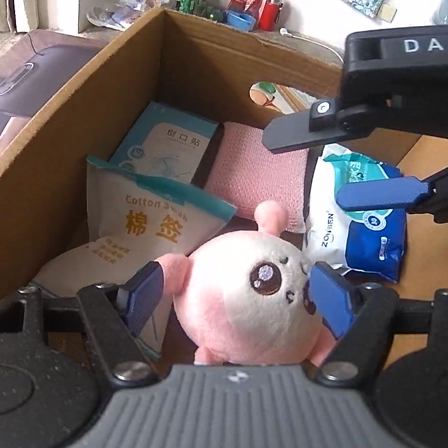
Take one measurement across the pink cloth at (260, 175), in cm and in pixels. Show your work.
Actual size ≈ 8.3 cm
Opposite edges: (214, 162), (304, 189)
Size in pixels = √((304 − 214)² + (189 − 162)²) = 94 px
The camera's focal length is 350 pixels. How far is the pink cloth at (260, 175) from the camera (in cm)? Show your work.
Distance from the camera = focal length × actual size ÷ size in pixels = 350 × 8.3 ÷ 94 = 30.9 cm
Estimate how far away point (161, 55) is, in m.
0.33
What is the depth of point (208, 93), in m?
0.35
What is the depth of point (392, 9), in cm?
148.6
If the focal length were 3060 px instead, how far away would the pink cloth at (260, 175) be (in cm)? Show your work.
Distance from the camera = focal length × actual size ÷ size in pixels = 3060 × 8.3 ÷ 94 = 270.2 cm
